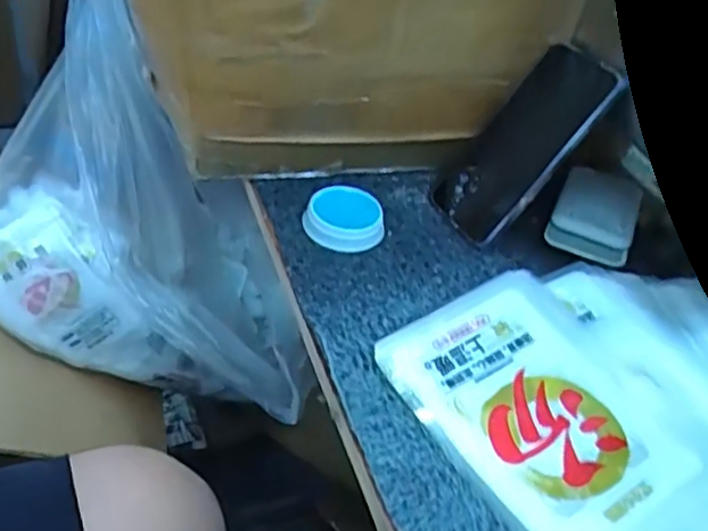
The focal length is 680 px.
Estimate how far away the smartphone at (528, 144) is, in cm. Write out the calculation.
Edges: (601, 61), (454, 226)
Actual size across the line of sight: about 17.3 cm
Apparent size = sqrt((601 - 454)^2 + (226 - 61)^2) = 221 px
Depth = focal length * actual size / apparent size = 680 * 17.3 / 221 = 53.2 cm
